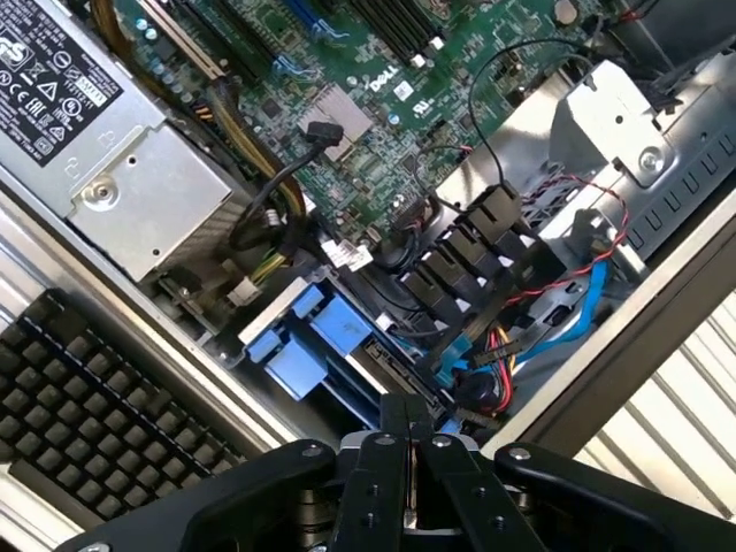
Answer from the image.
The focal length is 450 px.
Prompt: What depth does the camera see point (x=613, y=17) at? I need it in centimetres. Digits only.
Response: 35.4

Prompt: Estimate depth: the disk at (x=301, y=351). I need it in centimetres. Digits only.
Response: 23.6

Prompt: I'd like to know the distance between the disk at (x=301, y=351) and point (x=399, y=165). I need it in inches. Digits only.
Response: 7.9

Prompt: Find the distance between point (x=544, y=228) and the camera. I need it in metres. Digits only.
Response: 0.309

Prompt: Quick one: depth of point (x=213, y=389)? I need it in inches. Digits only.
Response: 15.3

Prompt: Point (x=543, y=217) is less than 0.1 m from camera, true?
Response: No

